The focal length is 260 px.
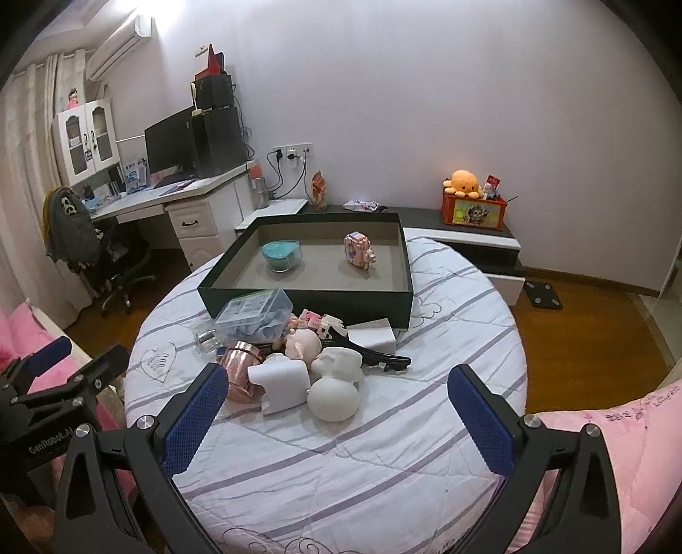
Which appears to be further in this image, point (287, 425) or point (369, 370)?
point (369, 370)

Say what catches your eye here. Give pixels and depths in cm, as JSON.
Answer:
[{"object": "copper canister", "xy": [241, 370], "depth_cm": 23.9}, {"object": "white block", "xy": [281, 382], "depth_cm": 22.5}]

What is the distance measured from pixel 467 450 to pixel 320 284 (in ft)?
0.969

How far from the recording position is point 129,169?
5.086 ft

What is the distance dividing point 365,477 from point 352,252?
318 millimetres

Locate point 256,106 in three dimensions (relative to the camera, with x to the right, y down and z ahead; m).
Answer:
(-0.459, -1.080, 1.196)

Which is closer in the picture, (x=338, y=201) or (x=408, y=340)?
(x=408, y=340)

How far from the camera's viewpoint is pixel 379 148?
1254 millimetres

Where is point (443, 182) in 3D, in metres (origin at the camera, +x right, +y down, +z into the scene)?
(0.596, -0.610, 1.287)

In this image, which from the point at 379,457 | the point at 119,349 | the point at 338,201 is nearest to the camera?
the point at 119,349

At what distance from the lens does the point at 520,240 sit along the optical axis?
1.350 meters

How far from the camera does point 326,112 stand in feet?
3.860

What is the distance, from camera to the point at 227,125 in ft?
3.716

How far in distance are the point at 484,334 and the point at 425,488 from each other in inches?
7.80

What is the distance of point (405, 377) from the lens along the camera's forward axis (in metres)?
0.255

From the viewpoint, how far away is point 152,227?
1.926 m

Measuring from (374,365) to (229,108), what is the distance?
1.508m

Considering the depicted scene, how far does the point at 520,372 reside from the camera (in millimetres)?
237
